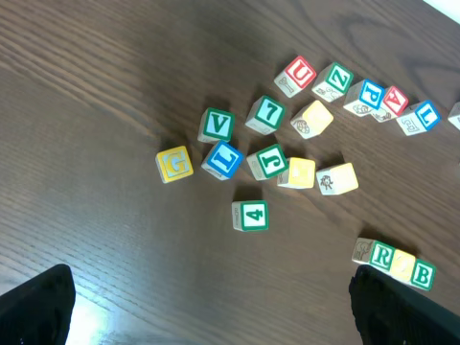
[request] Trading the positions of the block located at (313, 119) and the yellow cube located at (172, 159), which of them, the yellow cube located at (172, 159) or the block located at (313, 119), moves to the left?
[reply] the block
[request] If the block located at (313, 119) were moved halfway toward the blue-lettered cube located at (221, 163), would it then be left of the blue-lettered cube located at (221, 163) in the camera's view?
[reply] no
